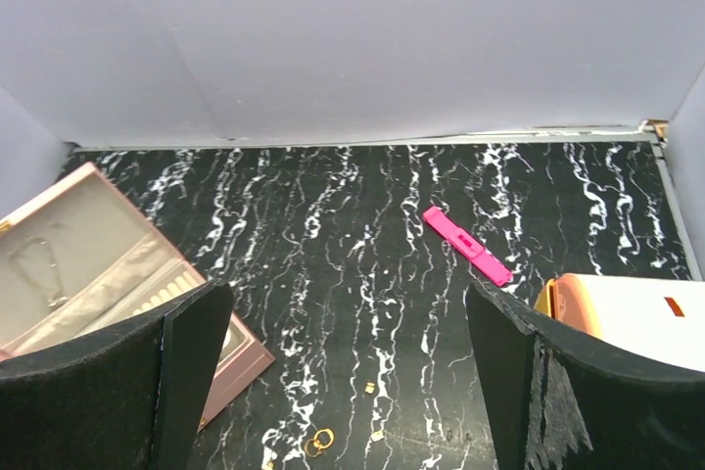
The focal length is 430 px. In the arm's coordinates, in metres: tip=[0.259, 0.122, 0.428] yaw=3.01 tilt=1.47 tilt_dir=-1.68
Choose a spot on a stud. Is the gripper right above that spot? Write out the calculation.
Stud: at (371, 388)
Where the gripper would land: (421, 454)
Gap right in the image: about -0.056 m
Gap up in the image: about 0.076 m
Image right, in the arm's axes = (cos(yaw), sin(yaw)) = (cos(3.01), sin(3.01)) = (-0.991, 0.131)
Image up, in the arm's axes = (-sin(yaw), cos(yaw)) = (-0.131, -0.991)
Move = gap right * image right + gap up * image up = -0.056 * (-0.991, 0.131) + 0.076 * (-0.131, -0.991) = (0.046, -0.083) m
New position = tip + move = (0.259, 0.122) + (0.046, -0.083) = (0.305, 0.039) m
Length of the move = sqrt(0.046^2 + (-0.083)^2) = 0.095 m
Lined up (within 0.02 m)? 0.095 >= 0.02, so no
